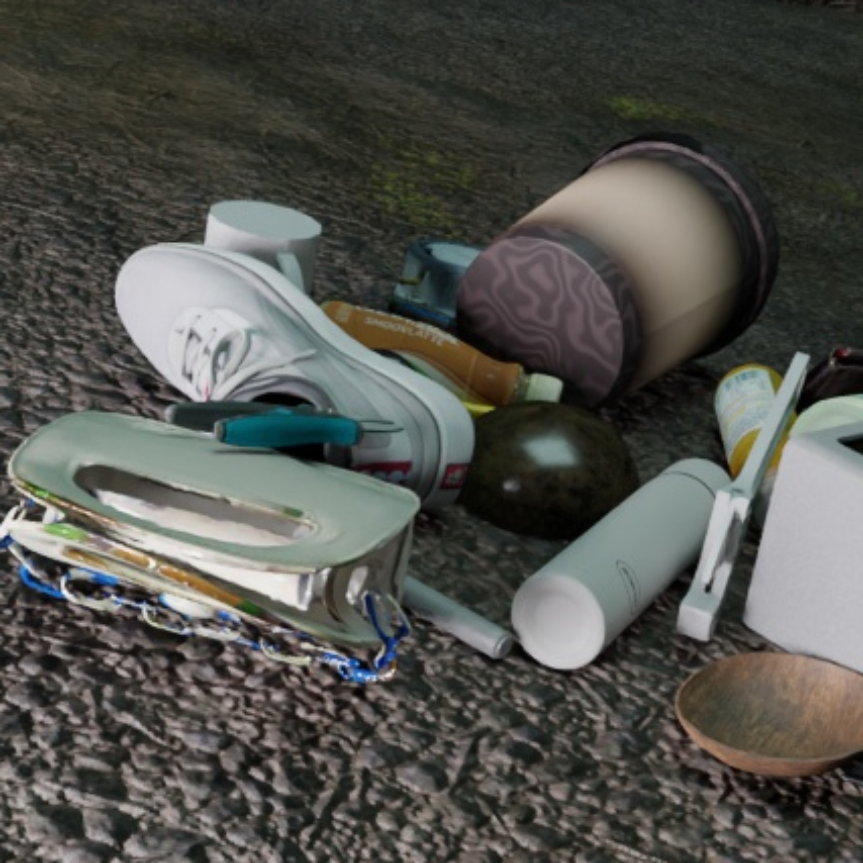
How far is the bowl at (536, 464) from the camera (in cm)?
112.8
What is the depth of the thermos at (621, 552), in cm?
103.3
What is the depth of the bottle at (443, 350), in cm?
120.9
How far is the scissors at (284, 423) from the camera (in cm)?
94.5
